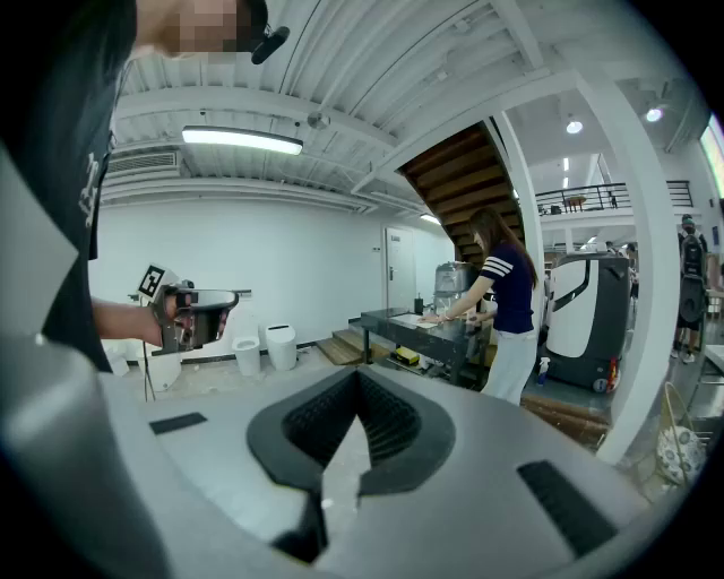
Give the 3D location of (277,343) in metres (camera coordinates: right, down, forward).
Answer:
(-1.015, 0.720, 1.919)

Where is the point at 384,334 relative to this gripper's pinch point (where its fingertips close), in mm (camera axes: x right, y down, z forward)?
(197, 342, 1217)

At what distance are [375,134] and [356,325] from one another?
2971 mm

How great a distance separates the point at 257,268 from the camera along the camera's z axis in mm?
2364

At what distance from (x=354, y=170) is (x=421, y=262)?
3040 millimetres

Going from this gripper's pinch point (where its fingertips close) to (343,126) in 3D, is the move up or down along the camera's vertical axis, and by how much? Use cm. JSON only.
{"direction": "up", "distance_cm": 159.1}

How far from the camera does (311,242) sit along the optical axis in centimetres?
282.1

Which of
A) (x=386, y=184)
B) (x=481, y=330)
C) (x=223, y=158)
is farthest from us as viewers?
(x=386, y=184)

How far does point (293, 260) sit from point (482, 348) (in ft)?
8.81

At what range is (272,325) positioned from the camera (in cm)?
246.9

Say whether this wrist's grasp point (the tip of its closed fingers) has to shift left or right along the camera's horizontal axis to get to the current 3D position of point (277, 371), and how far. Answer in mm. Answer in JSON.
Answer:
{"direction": "left", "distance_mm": 1077}

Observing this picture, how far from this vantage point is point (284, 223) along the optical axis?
2.56m

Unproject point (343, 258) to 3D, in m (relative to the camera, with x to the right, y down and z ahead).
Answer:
(-0.317, -0.496, 3.152)

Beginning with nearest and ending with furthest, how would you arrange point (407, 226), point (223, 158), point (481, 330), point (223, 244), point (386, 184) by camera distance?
point (481, 330)
point (223, 158)
point (223, 244)
point (386, 184)
point (407, 226)

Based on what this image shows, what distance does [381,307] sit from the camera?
3.66 metres

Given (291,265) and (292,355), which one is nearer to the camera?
(292,355)

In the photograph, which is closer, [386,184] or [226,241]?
[226,241]

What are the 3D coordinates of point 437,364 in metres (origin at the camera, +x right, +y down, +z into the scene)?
(0.714, 0.743, 1.419)

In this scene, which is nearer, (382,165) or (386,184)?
(382,165)

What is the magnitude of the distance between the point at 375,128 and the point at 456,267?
202.7 cm

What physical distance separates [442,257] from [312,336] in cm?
432.9

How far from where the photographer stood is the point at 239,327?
1.98 m

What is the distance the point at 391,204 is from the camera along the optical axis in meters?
3.02

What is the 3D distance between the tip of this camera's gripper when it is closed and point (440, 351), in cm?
95.6

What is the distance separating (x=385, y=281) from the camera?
3689mm

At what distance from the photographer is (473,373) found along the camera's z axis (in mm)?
1261

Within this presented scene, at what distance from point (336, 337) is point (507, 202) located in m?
3.34
